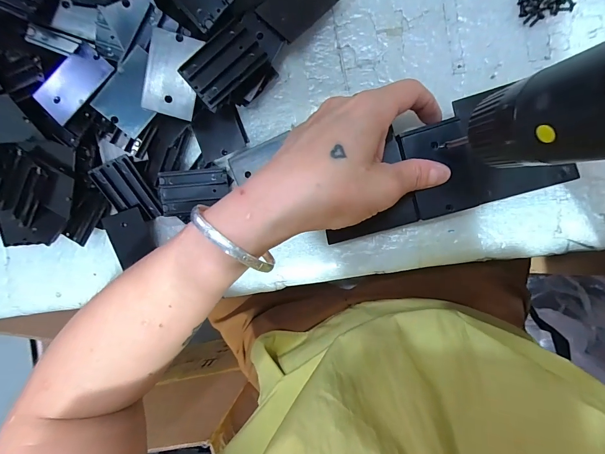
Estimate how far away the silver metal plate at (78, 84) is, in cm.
22.6
